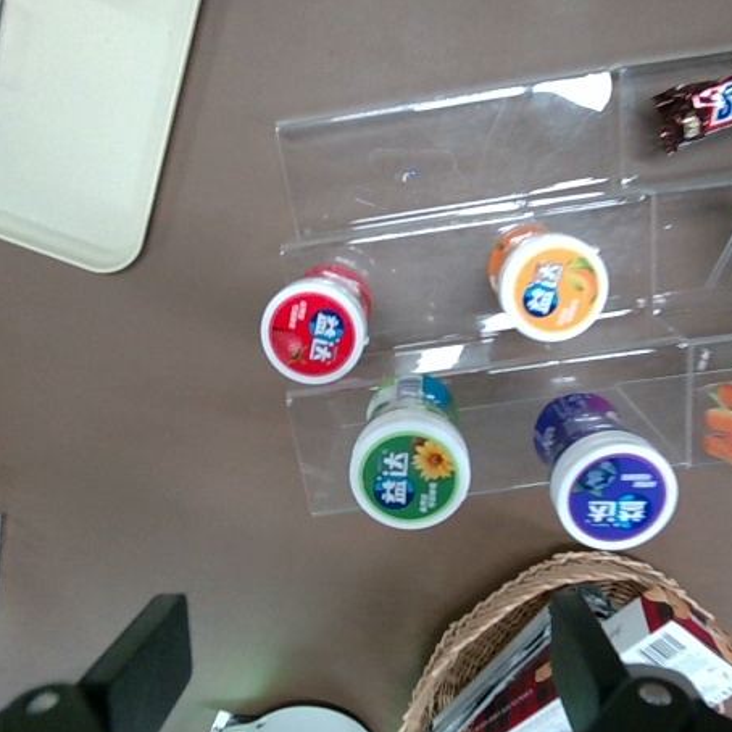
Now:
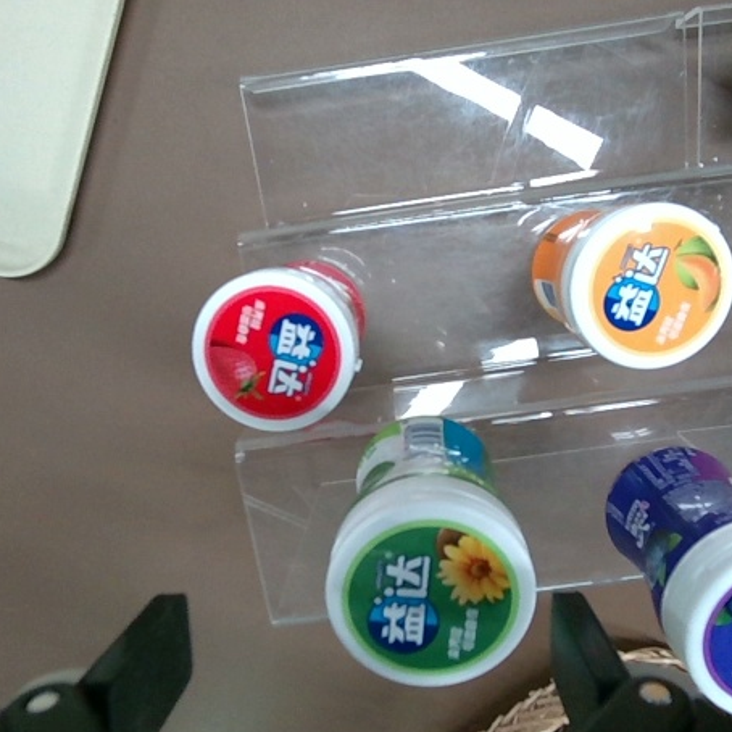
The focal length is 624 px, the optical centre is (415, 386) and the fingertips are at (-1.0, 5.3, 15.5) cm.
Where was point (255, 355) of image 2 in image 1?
[301, 335]
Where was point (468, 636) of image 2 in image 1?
[431, 498]
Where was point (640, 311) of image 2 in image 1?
[546, 305]
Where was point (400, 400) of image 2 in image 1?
[399, 362]
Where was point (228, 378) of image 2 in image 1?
[283, 350]
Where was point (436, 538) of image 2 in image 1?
[411, 442]
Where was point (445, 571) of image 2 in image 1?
[417, 461]
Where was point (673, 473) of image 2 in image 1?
[572, 408]
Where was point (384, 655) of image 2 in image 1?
[383, 510]
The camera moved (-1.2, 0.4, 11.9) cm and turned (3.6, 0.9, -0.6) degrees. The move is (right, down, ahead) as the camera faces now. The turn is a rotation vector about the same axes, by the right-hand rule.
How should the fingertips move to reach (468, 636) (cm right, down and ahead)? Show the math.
Match in image 1: (431, 498)
Lens distortion: small
Without the rotation = (431, 498) rotated by (-3.6, -0.9, 0.6) degrees = (420, 539)
Disparity in y = 539 - 636 = -97 px
Pixels from centre = 539 - 386 = 153 px
Depth = (focal length * move down - pixels from centre * move ahead) / disparity = (624 * 0.4 - 153 * 11.9) / (-97) = (249.6 - 1820.7) / (-97) = -1571.1 / (-97) = 16.2 cm
Right of the camera = (x - centre x) * depth / focal length = (468 - 415) * 16.2 / 624 = 1.4 cm
Down from the camera = (y - centre y) * depth / focal length = (636 - 386) * 16.2 / 624 = 6.5 cm
From the fingertips = (right, down, depth) - fingertips = (1.4, 6.5, 16.2) - (-1.0, 5.3, 15.5) = (2.4, 1.2, 0.7) cm
If I closed now, would that point be between the fingertips? maybe
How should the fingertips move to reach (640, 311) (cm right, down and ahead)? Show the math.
Match in image 1: (546, 305)
Lens distortion: small
Without the rotation = (546, 305) rotated by (-3.6, -0.9, 0.6) degrees = (536, 346)
Disparity in x = 536 - 640 = -104 px
Pixels from centre = 536 - 415 = 121 px
Depth = (focal length * move right - pixels from centre * move ahead) / disparity = (624 * (-1.2) - 121 * 11.9) / (-104) = (-748.8 - 1439.9) / (-104) = -2188.7 / (-104) = 21.0 cm
Right of the camera = (x - centre x) * depth / focal length = (640 - 415) * 21.0 / 624 = 7.6 cm
Down from the camera = (y - centre y) * depth / focal length = (311 - 386) * 21.0 / 624 = -2.5 cm
From the fingertips = (right, down, depth) - fingertips = (7.6, -2.5, 21.0) - (-1.0, 5.3, 15.5) = (8.6, -7.8, 5.5) cm
If I closed now, would that point be between the fingertips? no
